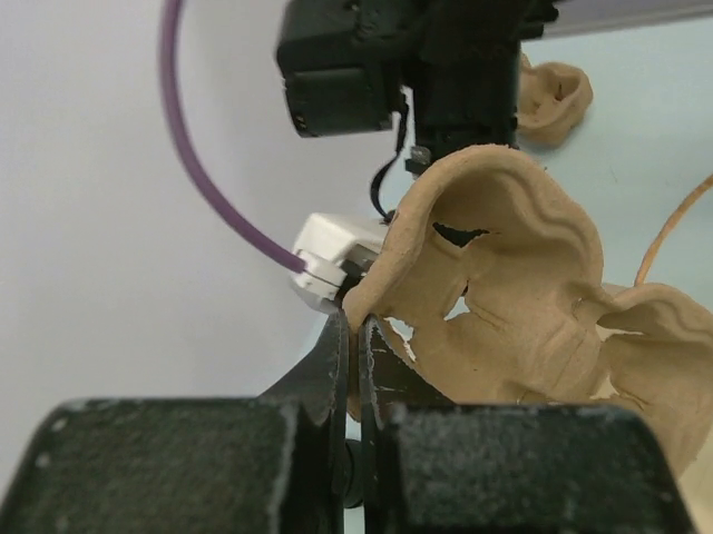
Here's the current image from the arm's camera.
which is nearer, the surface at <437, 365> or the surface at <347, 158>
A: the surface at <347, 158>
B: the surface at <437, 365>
B
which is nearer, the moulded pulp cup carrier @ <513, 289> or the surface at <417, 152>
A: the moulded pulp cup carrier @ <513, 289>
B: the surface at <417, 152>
A
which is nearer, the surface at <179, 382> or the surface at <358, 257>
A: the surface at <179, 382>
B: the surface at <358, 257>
B
